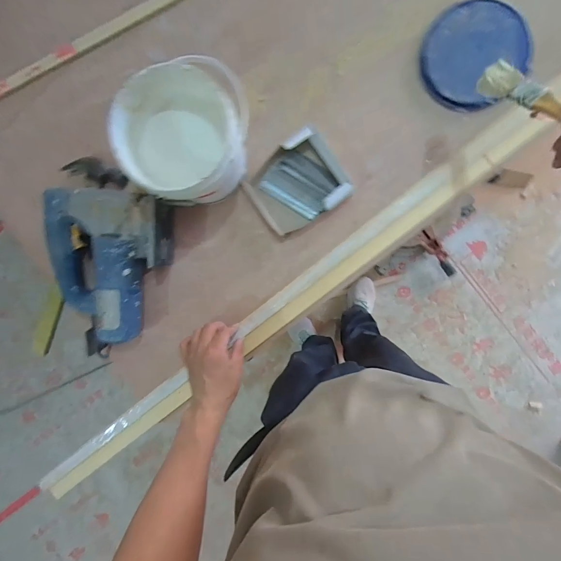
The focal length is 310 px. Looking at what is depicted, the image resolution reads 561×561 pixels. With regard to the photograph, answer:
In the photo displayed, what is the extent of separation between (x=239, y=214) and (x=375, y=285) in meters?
0.86

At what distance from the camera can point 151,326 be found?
550 mm

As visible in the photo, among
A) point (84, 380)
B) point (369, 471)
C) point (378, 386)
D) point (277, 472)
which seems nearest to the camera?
point (369, 471)

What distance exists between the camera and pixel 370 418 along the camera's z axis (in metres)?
0.32

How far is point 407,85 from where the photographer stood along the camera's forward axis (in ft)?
1.60

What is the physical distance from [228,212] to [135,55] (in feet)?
1.03

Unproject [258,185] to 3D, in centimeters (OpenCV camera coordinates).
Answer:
(-3.6, -15.7, 50.8)

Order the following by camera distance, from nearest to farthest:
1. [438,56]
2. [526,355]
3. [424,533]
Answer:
1. [424,533]
2. [438,56]
3. [526,355]

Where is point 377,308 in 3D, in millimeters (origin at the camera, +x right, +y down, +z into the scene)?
(398, 115, 1265)

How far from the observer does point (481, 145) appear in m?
0.46

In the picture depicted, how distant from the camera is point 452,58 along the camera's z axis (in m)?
0.46

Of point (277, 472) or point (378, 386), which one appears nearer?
point (277, 472)

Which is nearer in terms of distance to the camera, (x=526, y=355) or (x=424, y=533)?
(x=424, y=533)

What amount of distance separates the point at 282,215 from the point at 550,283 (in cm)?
122.0

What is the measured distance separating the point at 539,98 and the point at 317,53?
329 millimetres

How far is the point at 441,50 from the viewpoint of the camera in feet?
1.53

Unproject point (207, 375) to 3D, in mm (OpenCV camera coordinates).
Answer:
(-104, 135, 434)

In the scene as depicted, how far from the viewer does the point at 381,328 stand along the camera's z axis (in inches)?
49.97

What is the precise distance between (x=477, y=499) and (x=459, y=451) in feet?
0.17

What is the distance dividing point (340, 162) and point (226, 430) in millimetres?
1194

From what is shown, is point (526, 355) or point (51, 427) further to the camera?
point (51, 427)

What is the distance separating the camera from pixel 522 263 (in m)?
1.19

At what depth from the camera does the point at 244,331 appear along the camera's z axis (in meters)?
0.51
